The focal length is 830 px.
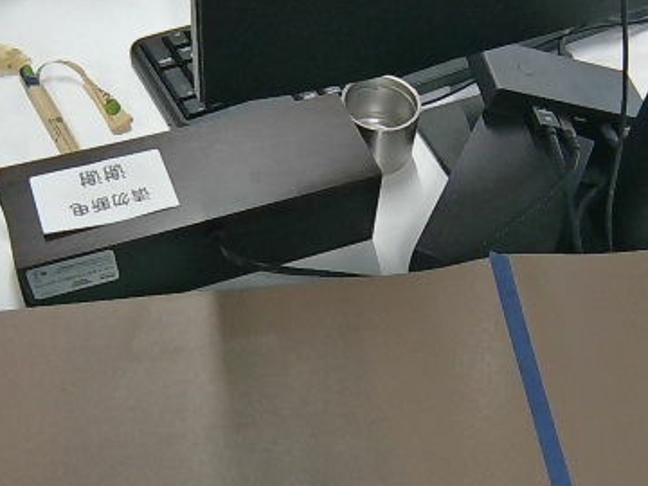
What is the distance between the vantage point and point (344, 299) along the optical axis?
43.0 centimetres

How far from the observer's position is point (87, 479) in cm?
36.7

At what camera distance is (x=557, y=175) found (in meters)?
0.576

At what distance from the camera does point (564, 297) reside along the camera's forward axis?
435 millimetres

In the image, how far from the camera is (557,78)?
2.019 feet

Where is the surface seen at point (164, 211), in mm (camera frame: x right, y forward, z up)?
(-95, 504, 19)

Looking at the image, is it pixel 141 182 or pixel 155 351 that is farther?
pixel 141 182

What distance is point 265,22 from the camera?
0.427 meters

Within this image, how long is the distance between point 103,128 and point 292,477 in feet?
1.170

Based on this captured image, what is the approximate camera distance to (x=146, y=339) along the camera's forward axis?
410mm

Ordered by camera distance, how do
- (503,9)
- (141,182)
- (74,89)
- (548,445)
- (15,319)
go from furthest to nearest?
1. (74,89)
2. (141,182)
3. (503,9)
4. (15,319)
5. (548,445)

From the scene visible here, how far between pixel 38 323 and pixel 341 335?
149 mm

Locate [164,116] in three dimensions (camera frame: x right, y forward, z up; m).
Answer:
(-0.121, 0.644, 0.096)

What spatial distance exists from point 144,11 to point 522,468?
0.513 metres

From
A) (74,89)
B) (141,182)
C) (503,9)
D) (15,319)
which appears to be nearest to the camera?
(15,319)

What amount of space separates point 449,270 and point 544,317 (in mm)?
55

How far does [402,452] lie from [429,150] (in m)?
0.310

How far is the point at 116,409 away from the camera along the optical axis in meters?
0.387

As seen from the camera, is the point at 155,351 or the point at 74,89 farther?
the point at 74,89

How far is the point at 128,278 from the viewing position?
0.515 metres

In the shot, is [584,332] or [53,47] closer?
[584,332]

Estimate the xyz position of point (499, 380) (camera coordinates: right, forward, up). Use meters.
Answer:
(0.087, 0.405, -0.068)

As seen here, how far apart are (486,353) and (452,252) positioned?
5.24 inches
